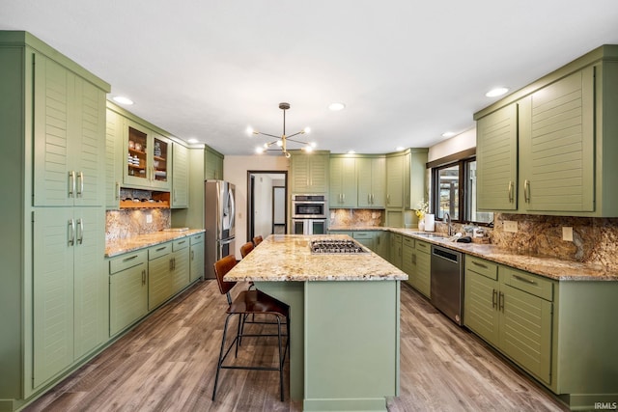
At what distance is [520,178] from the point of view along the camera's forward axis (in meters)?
2.53

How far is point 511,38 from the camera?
5.74 ft

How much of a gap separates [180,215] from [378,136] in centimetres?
356

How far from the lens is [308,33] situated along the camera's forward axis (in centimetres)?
171

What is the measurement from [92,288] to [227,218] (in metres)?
2.81

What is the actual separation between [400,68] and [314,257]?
1.66 meters

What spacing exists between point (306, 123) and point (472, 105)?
1.87 metres

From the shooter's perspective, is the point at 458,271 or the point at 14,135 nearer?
the point at 14,135

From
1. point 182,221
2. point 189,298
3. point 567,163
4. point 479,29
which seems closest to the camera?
point 479,29

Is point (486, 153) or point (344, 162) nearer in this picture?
point (486, 153)

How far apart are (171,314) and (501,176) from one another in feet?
13.1

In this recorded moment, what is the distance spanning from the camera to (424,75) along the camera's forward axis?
2.26 meters

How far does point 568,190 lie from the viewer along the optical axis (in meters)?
2.08

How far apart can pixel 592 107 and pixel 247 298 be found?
2.87 metres

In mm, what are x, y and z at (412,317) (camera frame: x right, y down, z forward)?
(1232, 1329, 3258)

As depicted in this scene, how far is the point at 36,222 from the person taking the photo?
1807 mm

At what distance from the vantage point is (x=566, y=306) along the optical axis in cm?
183

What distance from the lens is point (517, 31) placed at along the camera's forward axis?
1.68 metres

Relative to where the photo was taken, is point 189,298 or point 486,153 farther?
point 189,298

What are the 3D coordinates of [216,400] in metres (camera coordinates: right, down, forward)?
(-0.62, 1.32, 1.86)

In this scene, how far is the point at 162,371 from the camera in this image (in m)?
2.18

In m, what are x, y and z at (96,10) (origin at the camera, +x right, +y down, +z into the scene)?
(-1.18, -1.08, 1.52)

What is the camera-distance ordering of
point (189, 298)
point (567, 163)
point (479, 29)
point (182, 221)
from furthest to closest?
point (182, 221)
point (189, 298)
point (567, 163)
point (479, 29)
